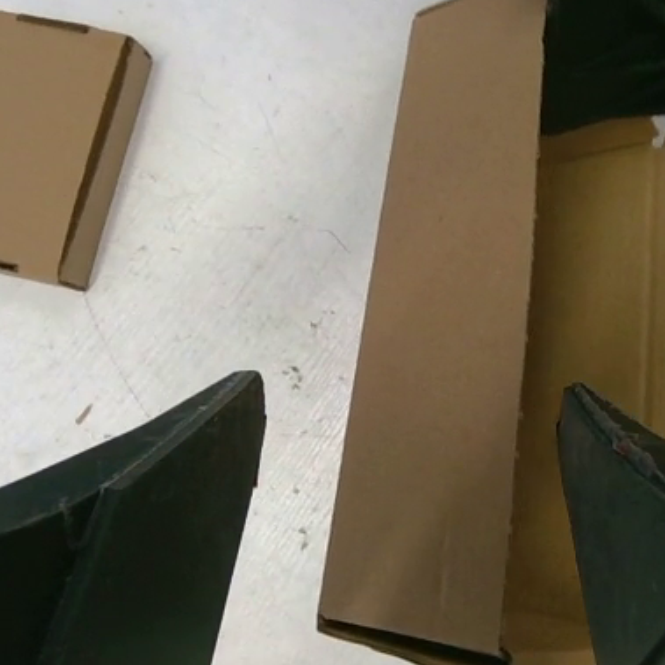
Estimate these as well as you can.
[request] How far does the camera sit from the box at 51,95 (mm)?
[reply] By my estimate, the box at 51,95 is 343 millimetres from the camera.
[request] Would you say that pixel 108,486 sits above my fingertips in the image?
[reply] No.
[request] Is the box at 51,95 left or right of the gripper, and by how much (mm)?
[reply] The left/right displacement of the box at 51,95 relative to the tool tip is 189 millimetres left.
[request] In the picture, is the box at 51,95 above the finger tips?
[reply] Yes.
